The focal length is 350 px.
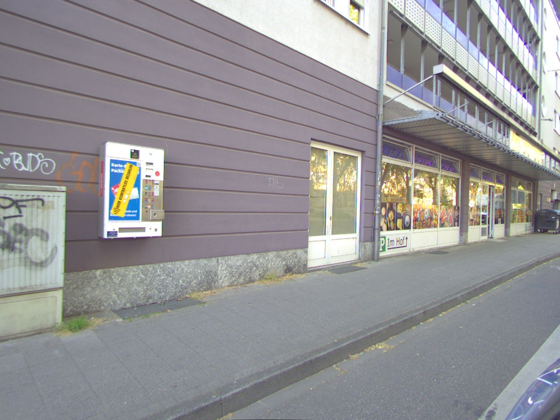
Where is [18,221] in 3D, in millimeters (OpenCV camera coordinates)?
(-2414, 102, 3126)

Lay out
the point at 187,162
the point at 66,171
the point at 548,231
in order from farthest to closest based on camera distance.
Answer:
the point at 548,231 > the point at 187,162 > the point at 66,171

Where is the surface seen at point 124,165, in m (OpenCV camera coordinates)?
(-1.76, -0.48, 3.86)

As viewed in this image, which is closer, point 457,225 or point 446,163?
point 457,225

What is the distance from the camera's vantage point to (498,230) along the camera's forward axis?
52.6 feet

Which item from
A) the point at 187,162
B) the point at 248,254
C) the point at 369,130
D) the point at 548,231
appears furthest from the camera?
the point at 548,231

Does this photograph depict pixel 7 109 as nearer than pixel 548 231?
Yes

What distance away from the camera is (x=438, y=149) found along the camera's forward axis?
11.1m

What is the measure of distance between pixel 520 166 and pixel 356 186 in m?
12.7

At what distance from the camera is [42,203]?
10.8 feet

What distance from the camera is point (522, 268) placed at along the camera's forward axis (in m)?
8.57

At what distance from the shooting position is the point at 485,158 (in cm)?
1395

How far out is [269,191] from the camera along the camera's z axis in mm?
5823

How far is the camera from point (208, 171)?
4961mm

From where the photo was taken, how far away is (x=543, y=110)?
71.8 feet

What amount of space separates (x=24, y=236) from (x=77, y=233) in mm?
633

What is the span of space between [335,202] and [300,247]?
5.02 feet

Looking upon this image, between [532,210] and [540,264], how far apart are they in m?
13.9

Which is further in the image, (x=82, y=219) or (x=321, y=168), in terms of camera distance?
(x=321, y=168)

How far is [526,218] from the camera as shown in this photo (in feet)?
65.9

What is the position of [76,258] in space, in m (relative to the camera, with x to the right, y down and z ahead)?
(-2.24, 0.51, 3.77)

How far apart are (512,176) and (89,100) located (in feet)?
62.6

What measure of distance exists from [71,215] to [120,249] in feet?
2.13
